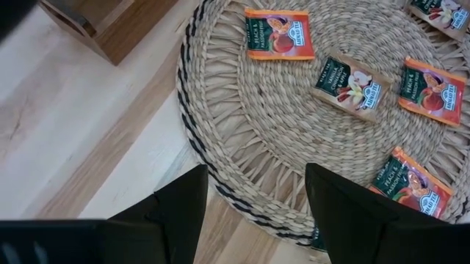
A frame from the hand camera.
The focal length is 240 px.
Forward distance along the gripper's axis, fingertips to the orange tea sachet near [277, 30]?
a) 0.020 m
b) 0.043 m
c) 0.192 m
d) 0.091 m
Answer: c
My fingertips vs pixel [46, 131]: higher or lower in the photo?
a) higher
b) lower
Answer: b
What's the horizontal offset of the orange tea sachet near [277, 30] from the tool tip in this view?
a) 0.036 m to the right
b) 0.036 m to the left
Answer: a
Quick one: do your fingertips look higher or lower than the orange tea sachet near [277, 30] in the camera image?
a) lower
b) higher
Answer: a
